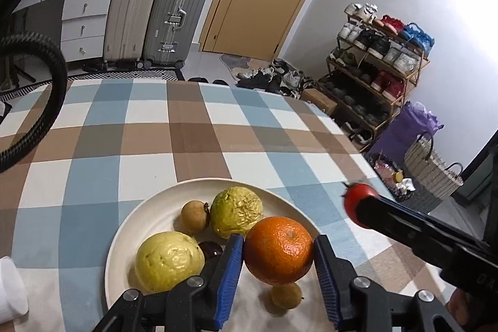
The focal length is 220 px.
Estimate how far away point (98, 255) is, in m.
0.13
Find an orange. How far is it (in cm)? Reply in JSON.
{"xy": [277, 251], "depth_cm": 11.0}
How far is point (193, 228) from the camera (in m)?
0.17
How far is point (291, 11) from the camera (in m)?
1.84
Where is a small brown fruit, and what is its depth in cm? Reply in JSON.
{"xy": [195, 211], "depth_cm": 17.4}
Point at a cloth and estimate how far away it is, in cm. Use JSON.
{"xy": [122, 141], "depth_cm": 21.9}
